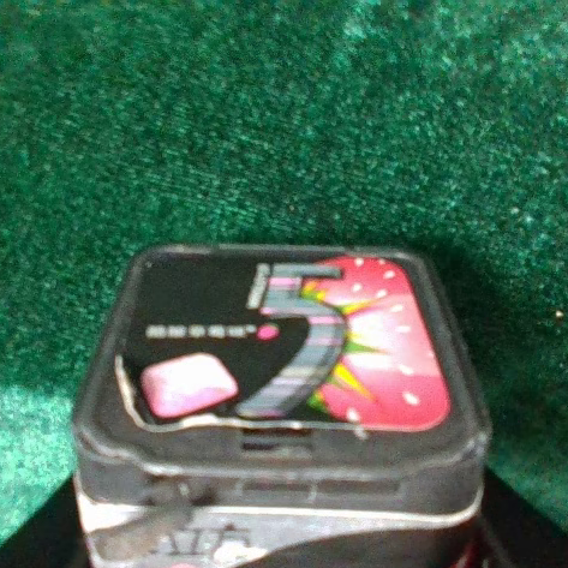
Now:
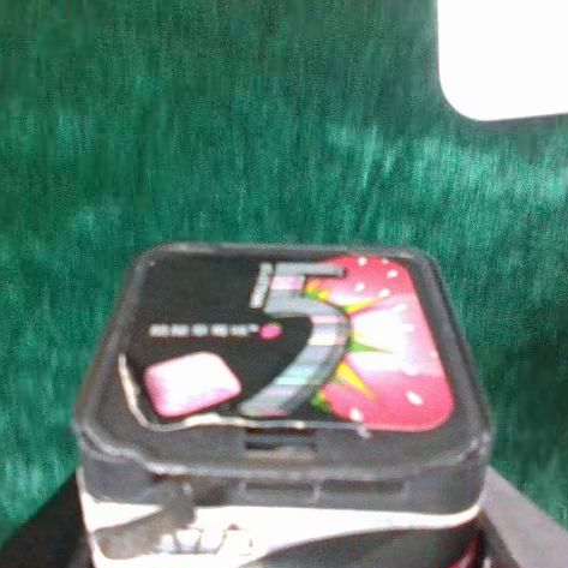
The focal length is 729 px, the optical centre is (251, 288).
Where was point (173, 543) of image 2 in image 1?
moved
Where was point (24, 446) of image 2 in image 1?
out of view
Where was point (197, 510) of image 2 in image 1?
moved
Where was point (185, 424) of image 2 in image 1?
moved
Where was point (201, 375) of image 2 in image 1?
moved
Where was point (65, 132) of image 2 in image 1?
out of view
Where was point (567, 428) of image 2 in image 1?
out of view
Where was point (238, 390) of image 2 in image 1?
moved
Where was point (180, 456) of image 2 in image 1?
moved
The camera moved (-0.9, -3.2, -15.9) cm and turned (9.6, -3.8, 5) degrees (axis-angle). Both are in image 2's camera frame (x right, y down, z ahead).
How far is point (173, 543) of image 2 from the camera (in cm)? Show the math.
Match in image 1: it moved, so can't triangulate
Depth ≈ 7.3 cm
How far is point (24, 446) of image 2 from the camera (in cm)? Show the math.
Match in image 1: out of view, so can't triangulate
Depth ≈ 32.4 cm
